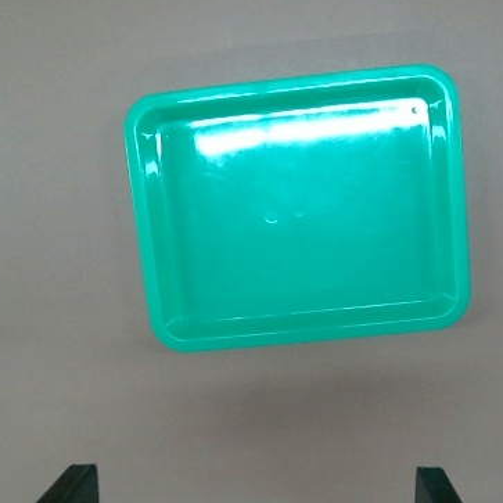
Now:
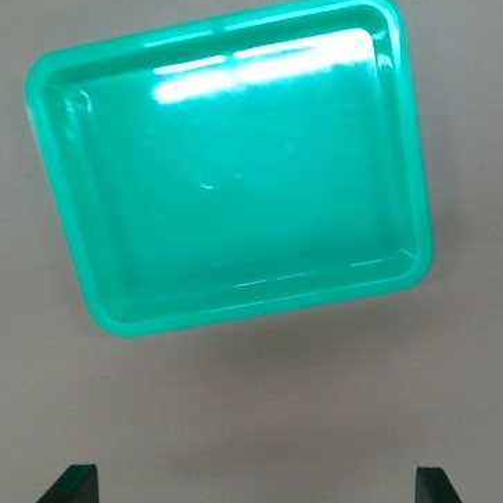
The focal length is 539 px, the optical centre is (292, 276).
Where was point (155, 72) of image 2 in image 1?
[237, 119]
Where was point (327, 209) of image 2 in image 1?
[376, 251]
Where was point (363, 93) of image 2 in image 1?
[417, 152]
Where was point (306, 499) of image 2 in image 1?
out of view
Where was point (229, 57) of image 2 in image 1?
[302, 112]
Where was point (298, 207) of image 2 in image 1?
[350, 247]
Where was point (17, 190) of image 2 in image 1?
[100, 210]
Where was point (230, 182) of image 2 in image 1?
[292, 219]
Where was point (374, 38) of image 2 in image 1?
[430, 106]
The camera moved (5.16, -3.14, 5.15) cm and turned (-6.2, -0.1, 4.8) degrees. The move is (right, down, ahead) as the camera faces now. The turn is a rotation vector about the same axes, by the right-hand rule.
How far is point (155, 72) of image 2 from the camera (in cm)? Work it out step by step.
Match in image 1: (237, 119)
Lens distortion: small
With the camera's turn undone = (237, 119) rotated by (6.2, 0.1, -4.8) degrees = (220, 59)
Disparity in x = 220 - 155 = 65 px
Pixels from centre = 220 - 292 = -72 px
Depth = (focal length × move right - pixels from centre × move ahead) / disparity = (539 × 5.16 - (-72) × 5.15) / 65 = (2781.24 - (-370.8)) / 65 = 3152.04 / 65 = 48.5 cm
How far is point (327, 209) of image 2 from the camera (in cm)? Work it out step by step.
Match in image 1: (376, 251)
Lens distortion: small
With the camera's turn undone = (376, 251) rotated by (6.2, 0.1, -4.8) degrees = (373, 185)
Disparity in x = 373 - 327 = 46 px
Pixels from centre = 373 - 292 = 81 px
Depth = (focal length × move right - pixels from centre × move ahead) / disparity = (539 × 5.16 - 81 × 5.15) / 46 = (2781.24 - 417.15) / 46 = 2364.09 / 46 = 51.4 cm
